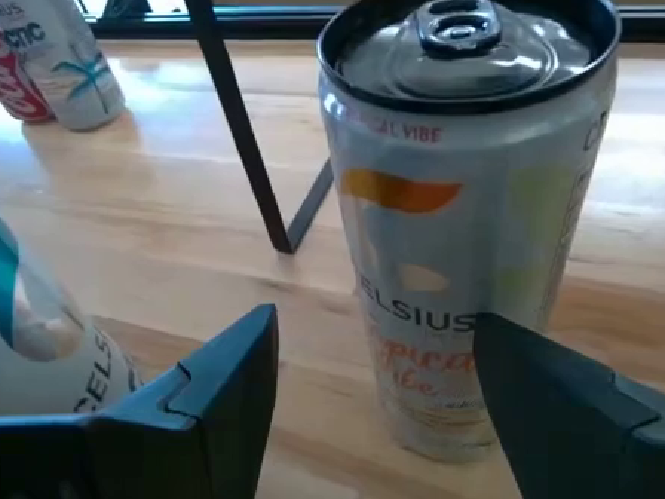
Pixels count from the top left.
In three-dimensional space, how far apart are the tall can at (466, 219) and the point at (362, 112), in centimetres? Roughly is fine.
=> About 3 cm apart.
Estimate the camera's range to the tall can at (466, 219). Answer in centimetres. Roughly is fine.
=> 9 cm.
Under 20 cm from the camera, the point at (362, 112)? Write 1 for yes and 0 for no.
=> 1
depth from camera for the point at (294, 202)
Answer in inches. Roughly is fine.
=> Depth: 12 in.
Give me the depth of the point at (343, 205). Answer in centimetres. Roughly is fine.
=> Roughly 11 cm.
